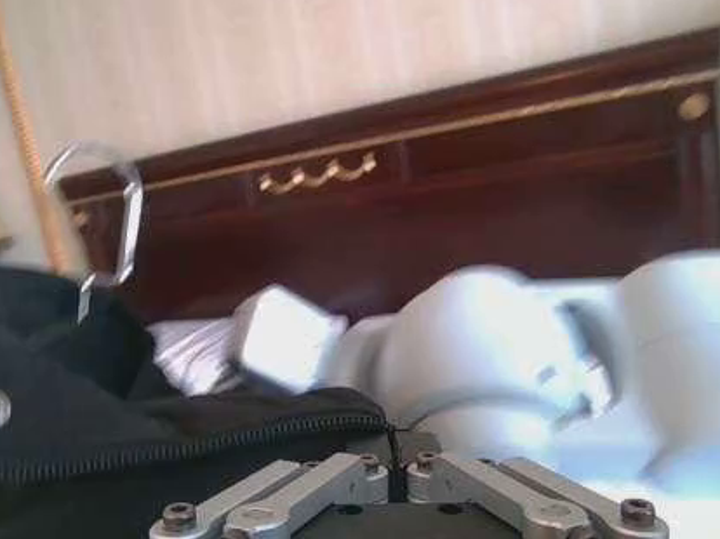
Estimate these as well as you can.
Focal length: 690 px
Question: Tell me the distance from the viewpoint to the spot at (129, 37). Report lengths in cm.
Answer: ~208.2 cm

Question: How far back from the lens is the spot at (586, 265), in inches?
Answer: ~62.5 in

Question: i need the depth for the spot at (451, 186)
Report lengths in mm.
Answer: ~1688 mm

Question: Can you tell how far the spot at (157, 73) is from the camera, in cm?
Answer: ~206.7 cm

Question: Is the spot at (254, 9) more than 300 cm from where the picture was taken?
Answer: No

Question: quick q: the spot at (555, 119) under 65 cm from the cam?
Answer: No

